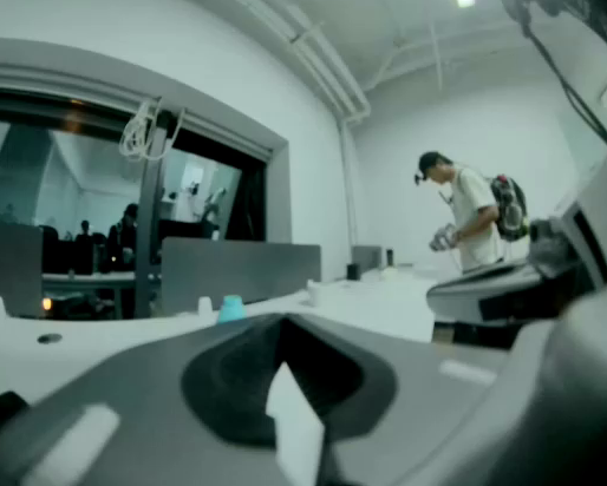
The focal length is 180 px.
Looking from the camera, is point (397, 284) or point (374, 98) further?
point (374, 98)

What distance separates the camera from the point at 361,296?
79.6 centimetres

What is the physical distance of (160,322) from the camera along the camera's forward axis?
0.39 metres

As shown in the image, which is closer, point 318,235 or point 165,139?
point 165,139

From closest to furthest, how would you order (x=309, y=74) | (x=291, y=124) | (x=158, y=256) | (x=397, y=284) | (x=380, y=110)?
(x=158, y=256), (x=397, y=284), (x=291, y=124), (x=309, y=74), (x=380, y=110)

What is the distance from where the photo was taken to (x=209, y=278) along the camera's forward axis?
0.54 m

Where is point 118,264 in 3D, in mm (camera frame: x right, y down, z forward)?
(-933, 139, 632)

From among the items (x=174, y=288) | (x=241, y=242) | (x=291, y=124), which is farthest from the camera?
(x=291, y=124)

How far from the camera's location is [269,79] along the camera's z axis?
3.517 feet

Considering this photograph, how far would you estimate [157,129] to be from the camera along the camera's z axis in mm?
645

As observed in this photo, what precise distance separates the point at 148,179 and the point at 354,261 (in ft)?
4.75

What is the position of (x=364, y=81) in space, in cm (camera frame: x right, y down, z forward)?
(91.3, -218.2, 185.7)

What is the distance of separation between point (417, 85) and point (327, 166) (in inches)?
75.81

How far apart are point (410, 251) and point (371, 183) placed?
0.99 meters

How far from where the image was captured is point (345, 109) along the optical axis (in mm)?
2064

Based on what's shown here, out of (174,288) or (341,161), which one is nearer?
(174,288)

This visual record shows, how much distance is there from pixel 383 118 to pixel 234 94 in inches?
84.74

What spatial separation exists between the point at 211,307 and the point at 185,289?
109 mm

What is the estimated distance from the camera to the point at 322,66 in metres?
1.30

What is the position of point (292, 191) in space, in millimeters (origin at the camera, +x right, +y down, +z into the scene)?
(-72, -347, 1165)

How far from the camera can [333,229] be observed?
5.491 feet

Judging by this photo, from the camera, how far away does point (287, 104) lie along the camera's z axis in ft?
4.02

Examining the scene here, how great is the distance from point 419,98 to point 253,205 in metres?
2.58
